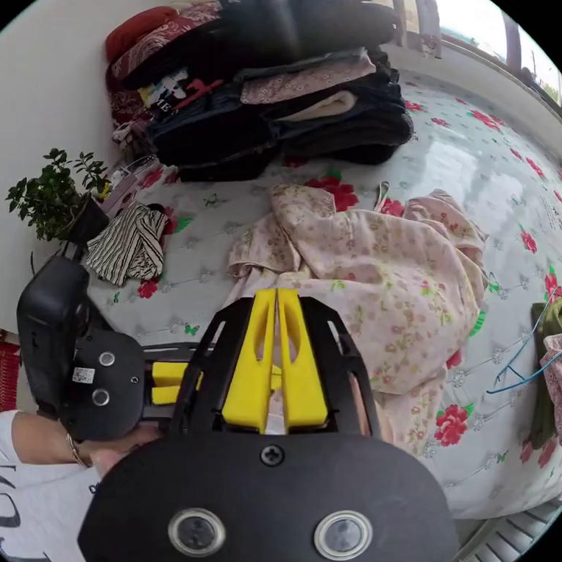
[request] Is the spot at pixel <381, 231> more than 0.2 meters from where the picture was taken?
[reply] yes
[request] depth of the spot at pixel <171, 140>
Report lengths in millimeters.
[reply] ~479 millimeters
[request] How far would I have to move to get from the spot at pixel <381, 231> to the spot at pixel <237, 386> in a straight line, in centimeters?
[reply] ~40.6 centimeters
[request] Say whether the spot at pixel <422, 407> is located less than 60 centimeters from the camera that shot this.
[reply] yes
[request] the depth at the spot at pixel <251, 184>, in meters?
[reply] ~0.561 meters
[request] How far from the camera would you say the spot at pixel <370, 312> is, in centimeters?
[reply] ~34.8 centimeters
